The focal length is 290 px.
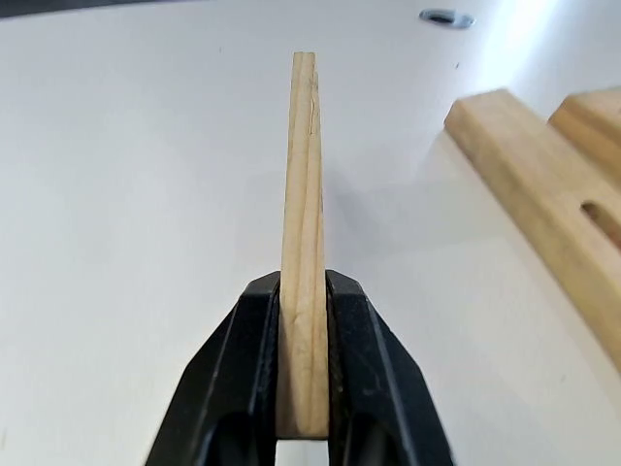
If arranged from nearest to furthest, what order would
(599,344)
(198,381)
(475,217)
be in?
(198,381)
(599,344)
(475,217)

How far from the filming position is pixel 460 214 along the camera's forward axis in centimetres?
15.3

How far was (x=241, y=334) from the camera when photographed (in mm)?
64

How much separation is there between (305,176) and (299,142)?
0.054ft

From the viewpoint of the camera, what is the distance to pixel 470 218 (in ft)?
0.493

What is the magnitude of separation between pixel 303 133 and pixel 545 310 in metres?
0.120

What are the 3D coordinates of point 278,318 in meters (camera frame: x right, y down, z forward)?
(-0.008, 0.016, 0.073)

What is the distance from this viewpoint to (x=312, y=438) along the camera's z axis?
0.207ft

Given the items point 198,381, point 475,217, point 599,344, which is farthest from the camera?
point 475,217

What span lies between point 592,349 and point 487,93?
0.151 m

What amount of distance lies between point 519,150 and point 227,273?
15.5 centimetres

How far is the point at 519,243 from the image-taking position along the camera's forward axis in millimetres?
141

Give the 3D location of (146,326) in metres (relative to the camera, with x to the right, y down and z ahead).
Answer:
(-0.062, 0.027, 0.112)

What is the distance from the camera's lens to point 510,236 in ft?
0.471

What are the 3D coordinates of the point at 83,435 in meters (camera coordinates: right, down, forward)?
(-0.071, 0.056, 0.091)

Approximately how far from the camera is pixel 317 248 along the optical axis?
0.269ft

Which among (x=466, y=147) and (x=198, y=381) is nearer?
(x=198, y=381)

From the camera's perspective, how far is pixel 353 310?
2.78 inches

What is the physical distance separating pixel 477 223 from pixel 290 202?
0.351 feet

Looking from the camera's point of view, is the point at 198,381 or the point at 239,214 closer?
the point at 198,381

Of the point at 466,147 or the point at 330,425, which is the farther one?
the point at 466,147

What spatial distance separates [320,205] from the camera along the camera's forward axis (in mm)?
91

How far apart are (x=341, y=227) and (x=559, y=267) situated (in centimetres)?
9.3
